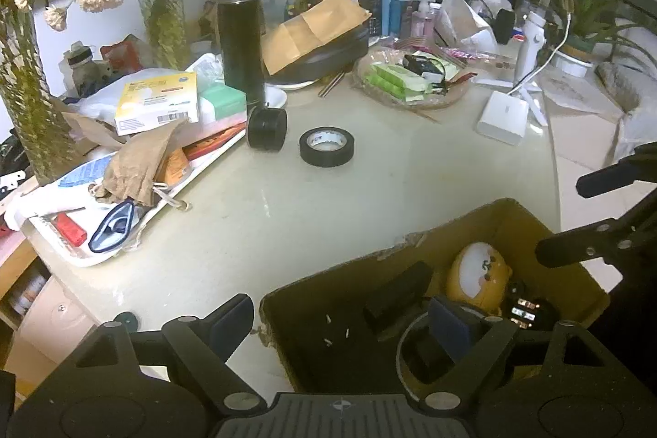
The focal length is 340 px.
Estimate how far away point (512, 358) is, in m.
0.080
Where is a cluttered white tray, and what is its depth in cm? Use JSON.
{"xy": [92, 223], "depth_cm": 28.5}
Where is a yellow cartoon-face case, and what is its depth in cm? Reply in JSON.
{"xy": [478, 273], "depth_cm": 25.9}
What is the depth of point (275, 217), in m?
0.368
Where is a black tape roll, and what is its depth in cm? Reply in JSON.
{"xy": [326, 147], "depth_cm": 45.9}
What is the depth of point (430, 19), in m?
0.713
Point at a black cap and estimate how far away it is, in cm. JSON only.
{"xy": [267, 128], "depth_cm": 41.4}
